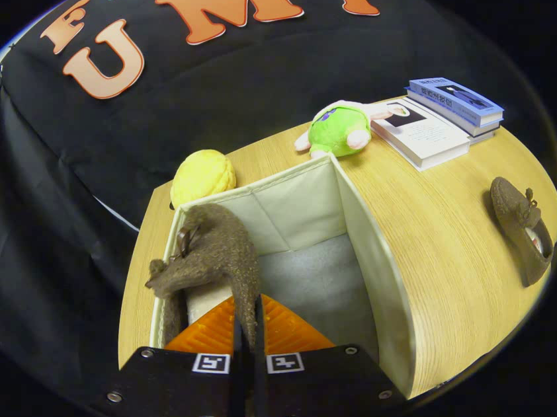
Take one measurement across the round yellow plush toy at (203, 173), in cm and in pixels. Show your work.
Actual size: about 14.4 cm
Opposite edges: (171, 185), (232, 164)
Apparent size = sqrt((232 - 171)^2 + (185 - 164)^2) = 65 px
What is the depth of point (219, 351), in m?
0.076
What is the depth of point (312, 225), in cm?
27.5
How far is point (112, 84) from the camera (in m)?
0.489
